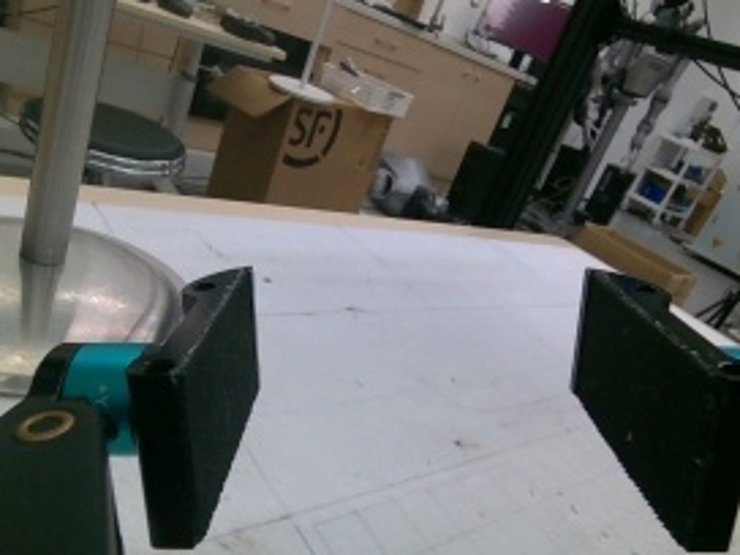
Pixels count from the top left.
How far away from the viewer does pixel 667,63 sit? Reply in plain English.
The depth of pixel 667,63 is 3.242 metres.
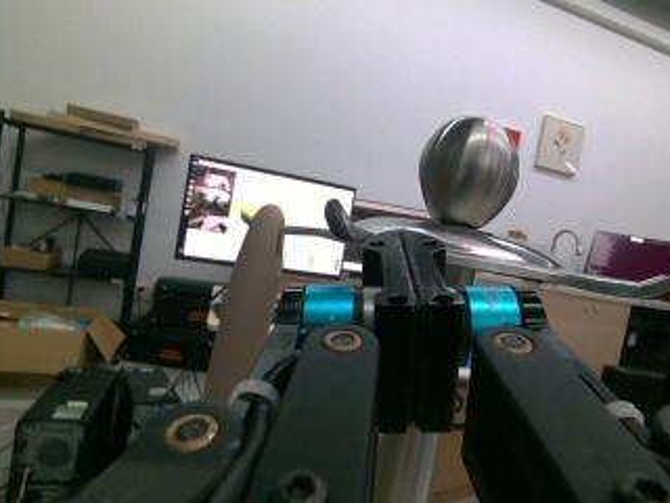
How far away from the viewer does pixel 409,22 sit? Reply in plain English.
The depth of pixel 409,22 is 2.972 metres.
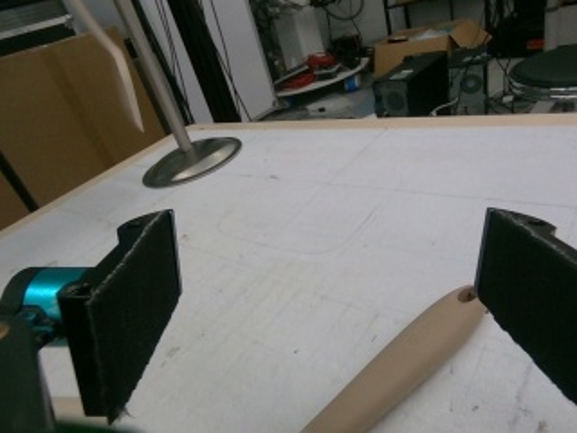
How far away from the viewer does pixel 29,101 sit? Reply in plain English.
The depth of pixel 29,101 is 1.712 metres.
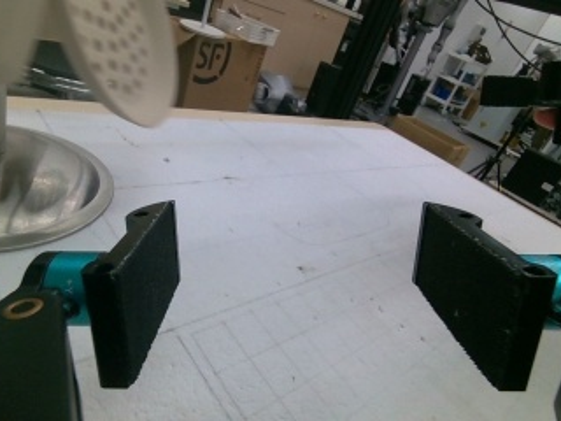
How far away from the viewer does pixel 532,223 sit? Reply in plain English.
The depth of pixel 532,223 is 0.562 metres.
